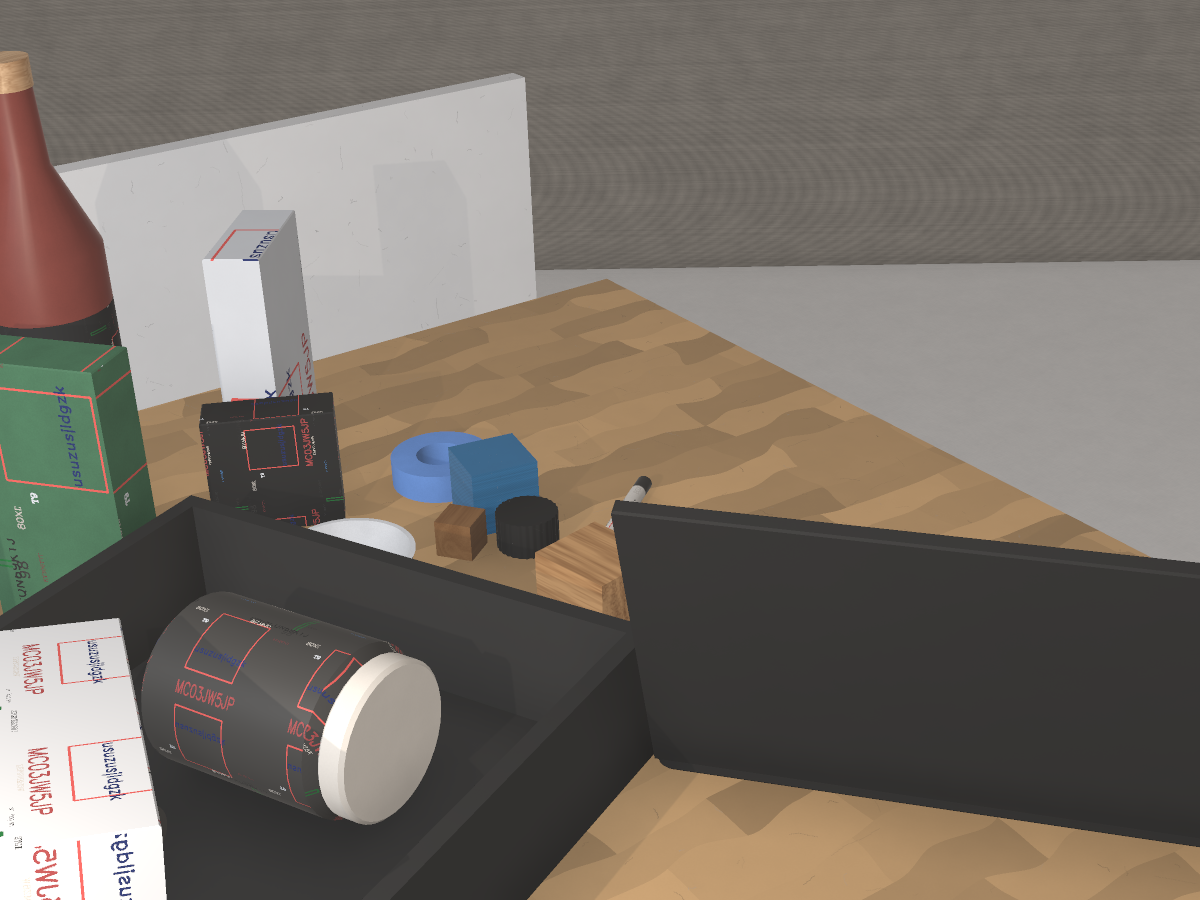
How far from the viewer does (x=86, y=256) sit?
3.299 feet

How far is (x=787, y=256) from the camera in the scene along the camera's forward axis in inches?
156.10

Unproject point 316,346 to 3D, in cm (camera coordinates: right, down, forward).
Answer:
(-24.5, -9.0, 147.3)

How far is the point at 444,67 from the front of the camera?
379.3 cm

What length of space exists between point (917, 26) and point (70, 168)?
8.985 ft

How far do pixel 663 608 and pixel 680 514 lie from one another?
64 millimetres

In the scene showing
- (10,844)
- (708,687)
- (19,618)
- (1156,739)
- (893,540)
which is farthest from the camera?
(19,618)

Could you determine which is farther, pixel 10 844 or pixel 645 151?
pixel 645 151

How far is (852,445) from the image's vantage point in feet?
3.814

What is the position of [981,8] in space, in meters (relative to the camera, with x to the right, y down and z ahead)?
(0.825, -0.955, 3.685)

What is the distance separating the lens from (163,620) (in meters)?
0.959

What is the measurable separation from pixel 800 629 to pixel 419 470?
0.424 m

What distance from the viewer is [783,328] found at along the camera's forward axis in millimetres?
3653

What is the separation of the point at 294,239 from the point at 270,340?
0.088 m

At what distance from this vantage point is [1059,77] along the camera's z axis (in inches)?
147.52

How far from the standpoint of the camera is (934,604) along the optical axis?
27.90 inches

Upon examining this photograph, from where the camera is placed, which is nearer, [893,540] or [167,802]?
[893,540]
